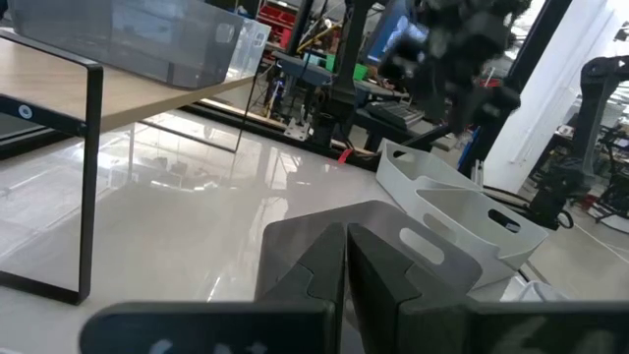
Query: What's farther from the viewpoint: the point at 409,40 or the point at 62,322?
Result: point at 409,40
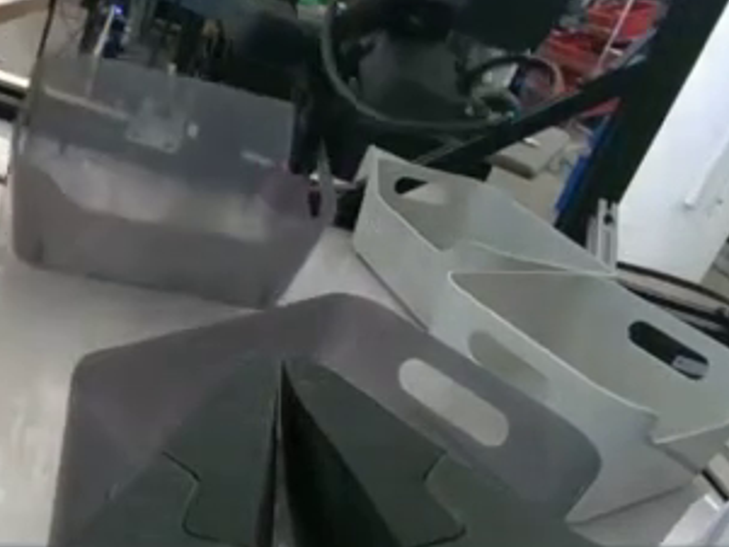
Query: What's farther from the viewpoint: the point at 565,301 or the point at 354,439?
Result: point at 565,301
